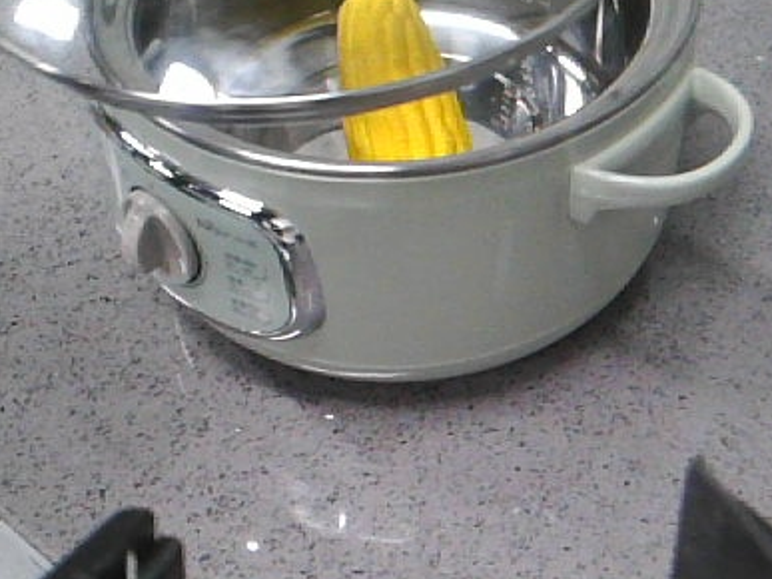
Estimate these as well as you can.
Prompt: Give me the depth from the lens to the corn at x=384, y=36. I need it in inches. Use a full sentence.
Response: In this image, the depth of the corn at x=384, y=36 is roughly 16.8 in.

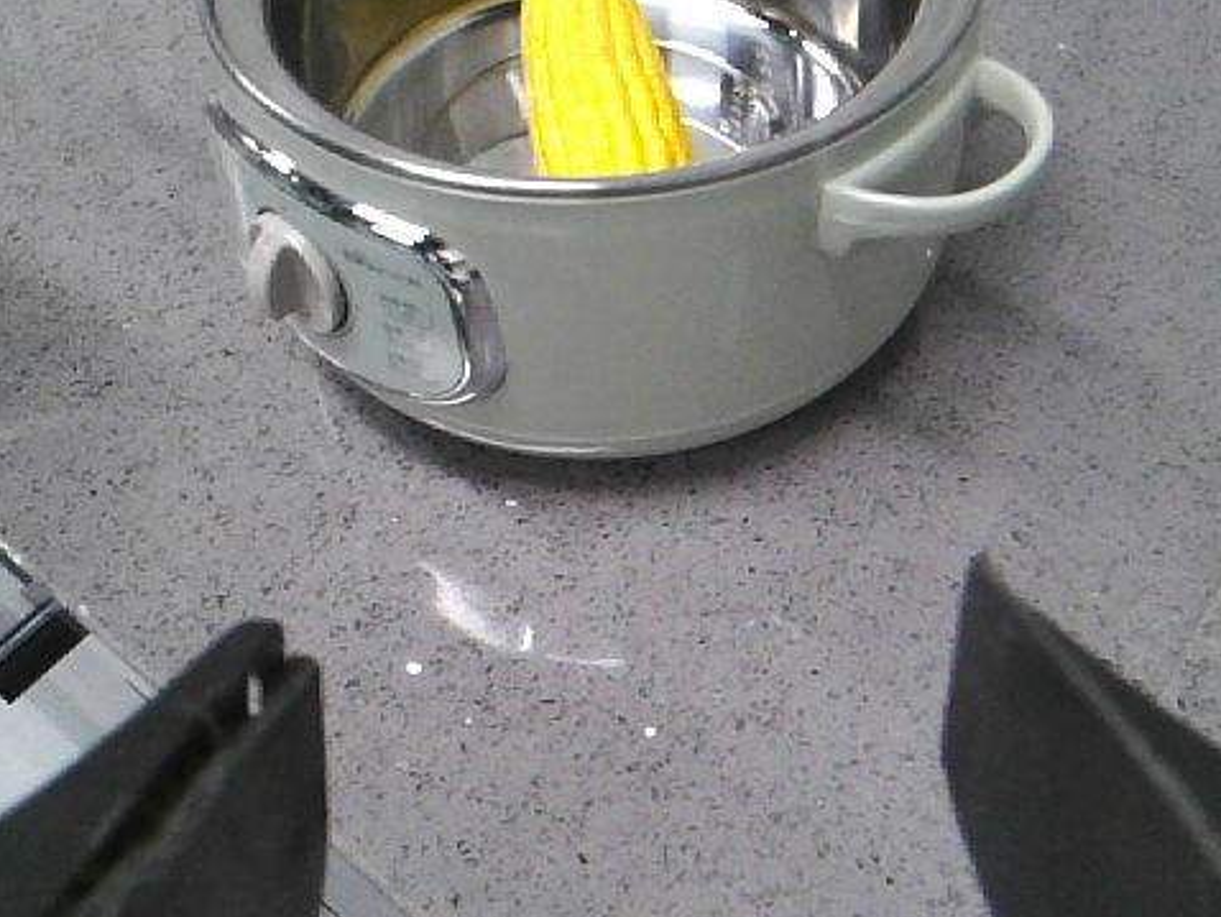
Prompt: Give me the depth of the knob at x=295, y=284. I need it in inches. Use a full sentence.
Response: In this image, the depth of the knob at x=295, y=284 is roughly 14.3 in.

